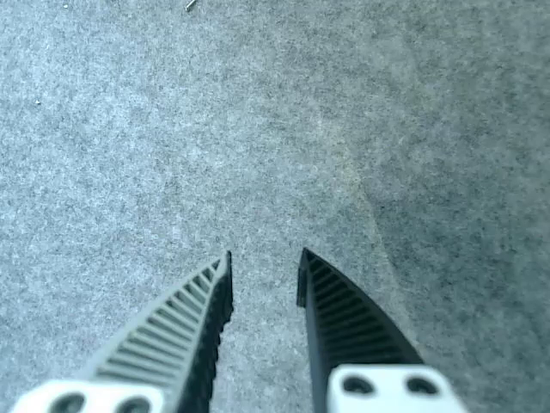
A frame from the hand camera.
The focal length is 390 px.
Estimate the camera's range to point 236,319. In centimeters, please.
20.1 centimeters
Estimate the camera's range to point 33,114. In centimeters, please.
23.1 centimeters
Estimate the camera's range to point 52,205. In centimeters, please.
22.4 centimeters
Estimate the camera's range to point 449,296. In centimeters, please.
18.6 centimeters
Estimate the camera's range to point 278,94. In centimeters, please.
20.7 centimeters
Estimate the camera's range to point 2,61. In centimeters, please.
24.0 centimeters
